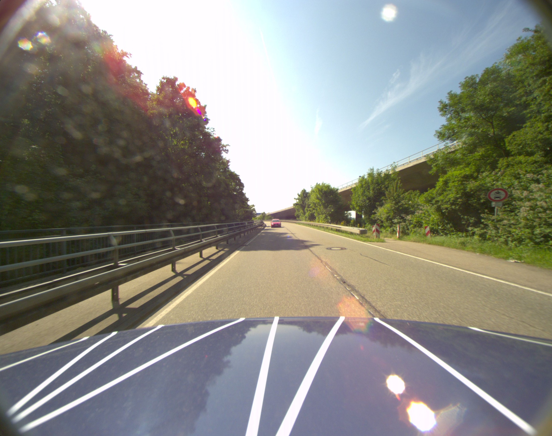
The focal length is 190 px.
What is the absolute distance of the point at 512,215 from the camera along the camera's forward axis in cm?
802

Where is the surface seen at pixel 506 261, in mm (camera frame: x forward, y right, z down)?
(6842, 8116, 1466)

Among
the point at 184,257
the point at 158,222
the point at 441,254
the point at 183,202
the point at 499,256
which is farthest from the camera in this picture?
the point at 158,222

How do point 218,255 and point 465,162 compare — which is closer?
point 218,255

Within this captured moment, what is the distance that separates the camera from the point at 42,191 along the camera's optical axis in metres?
10.4

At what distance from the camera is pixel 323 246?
37.0ft

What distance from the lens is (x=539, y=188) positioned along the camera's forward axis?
24.8ft

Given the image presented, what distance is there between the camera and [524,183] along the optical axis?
348 inches

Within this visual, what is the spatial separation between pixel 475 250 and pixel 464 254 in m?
0.59

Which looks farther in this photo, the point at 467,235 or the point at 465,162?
the point at 465,162

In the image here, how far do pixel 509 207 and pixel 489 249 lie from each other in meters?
2.58

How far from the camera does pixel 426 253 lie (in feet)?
29.3

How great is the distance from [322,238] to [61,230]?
15.7m

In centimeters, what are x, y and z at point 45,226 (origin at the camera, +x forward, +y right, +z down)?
(1005, -1198, 34)

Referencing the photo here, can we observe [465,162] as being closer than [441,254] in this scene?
No

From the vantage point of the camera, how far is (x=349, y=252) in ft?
30.7

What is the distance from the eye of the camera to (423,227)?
14.0 metres

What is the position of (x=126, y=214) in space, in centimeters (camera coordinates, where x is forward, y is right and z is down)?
(1391, -1079, -42)

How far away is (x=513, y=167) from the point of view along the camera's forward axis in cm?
950

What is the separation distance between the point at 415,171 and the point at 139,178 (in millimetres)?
39641

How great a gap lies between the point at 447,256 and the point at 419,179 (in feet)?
109

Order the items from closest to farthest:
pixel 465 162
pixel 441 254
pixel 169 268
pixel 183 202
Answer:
pixel 169 268, pixel 441 254, pixel 465 162, pixel 183 202

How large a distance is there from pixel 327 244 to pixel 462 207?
6.77 metres
